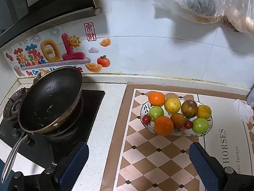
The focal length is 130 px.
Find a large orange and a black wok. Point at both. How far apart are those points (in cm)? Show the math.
Large orange: at (163, 125), depth ≈ 38.0 cm
Black wok: at (50, 103), depth ≈ 46.4 cm
Offset across the image ≈ 45.4 cm
Depth offset = 46.4 − 38.0 = 8.4 cm
Straight-line distance = √(offset across the image² + depth offset²) = √(45.4² + 8.4²) = 46.2 cm
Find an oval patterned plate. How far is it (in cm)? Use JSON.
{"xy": [206, 132], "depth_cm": 39.9}
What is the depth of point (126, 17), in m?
0.362
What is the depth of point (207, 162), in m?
0.079
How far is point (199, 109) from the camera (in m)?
0.430
